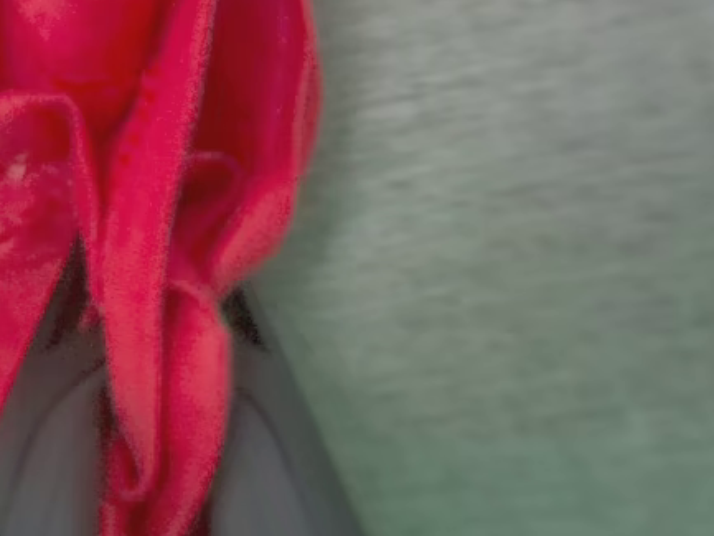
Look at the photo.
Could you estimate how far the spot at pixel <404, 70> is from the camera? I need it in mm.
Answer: 99
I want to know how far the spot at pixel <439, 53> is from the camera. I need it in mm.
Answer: 99
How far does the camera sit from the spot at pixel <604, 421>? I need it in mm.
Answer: 99
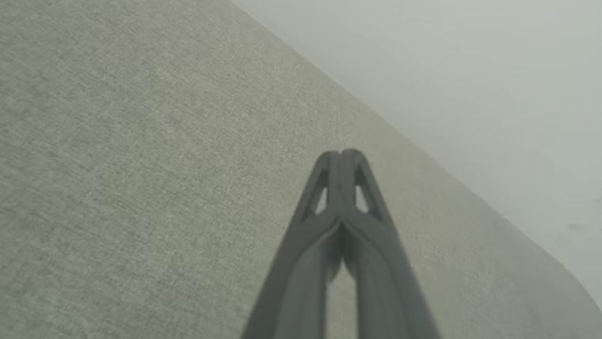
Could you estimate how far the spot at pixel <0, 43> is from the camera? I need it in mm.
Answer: 210
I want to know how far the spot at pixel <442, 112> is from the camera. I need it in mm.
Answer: 644
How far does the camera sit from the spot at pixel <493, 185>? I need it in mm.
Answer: 730
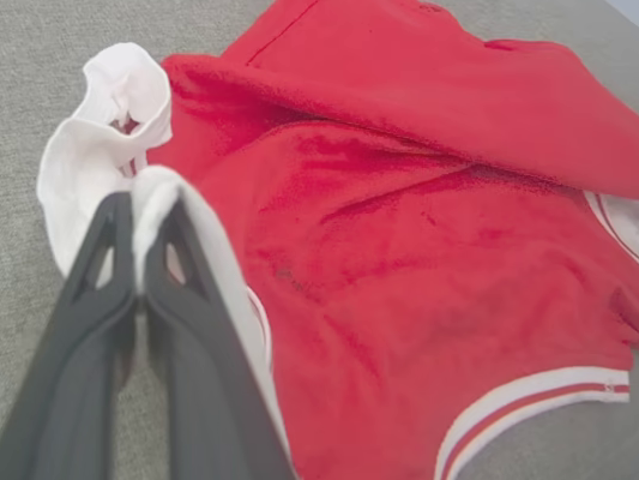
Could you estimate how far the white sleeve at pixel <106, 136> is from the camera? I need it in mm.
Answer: 137
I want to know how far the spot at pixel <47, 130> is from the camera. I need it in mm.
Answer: 221
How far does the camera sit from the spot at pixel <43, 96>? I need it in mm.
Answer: 229
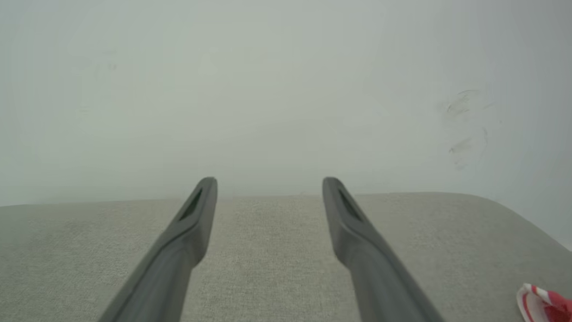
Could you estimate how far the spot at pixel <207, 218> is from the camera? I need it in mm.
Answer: 89
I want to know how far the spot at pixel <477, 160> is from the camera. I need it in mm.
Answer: 621
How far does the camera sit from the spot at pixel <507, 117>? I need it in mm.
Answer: 588
